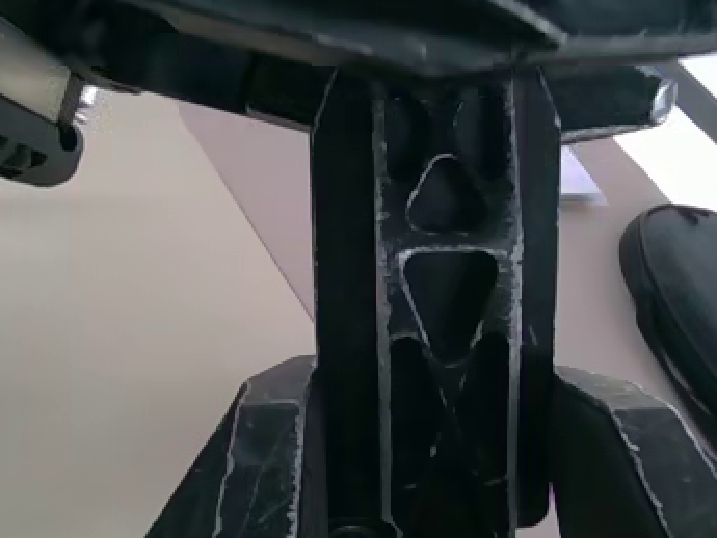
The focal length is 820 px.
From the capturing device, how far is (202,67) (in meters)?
0.12

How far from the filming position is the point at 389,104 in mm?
85

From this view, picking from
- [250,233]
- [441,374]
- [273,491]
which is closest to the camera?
[273,491]

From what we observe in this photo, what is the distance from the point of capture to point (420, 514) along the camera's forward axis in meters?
0.09

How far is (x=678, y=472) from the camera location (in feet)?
0.22

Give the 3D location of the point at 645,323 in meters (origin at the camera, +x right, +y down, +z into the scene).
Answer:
(0.171, 0.033, 0.479)

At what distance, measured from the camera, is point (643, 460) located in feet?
0.23

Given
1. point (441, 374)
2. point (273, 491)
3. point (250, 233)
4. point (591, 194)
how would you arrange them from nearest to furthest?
point (273, 491) → point (441, 374) → point (250, 233) → point (591, 194)

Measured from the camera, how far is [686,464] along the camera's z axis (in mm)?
69

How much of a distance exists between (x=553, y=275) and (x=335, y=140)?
2.7cm

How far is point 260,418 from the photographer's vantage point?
0.08 m

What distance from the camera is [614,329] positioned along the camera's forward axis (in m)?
0.48

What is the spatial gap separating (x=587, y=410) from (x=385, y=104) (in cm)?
3.7

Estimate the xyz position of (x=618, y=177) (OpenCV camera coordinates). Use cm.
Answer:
(20.4, -7.1, 63.4)

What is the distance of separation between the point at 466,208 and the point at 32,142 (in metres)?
0.08

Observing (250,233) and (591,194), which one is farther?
(591,194)

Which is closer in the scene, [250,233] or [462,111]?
[462,111]

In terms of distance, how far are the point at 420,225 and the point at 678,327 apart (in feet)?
1.38

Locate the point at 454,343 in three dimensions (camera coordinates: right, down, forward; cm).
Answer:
(1.0, 0.8, 8.7)

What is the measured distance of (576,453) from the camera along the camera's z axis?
0.267ft

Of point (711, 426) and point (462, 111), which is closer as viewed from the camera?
point (462, 111)

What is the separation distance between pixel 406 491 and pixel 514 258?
28mm

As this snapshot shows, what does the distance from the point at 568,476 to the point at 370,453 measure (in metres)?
0.02
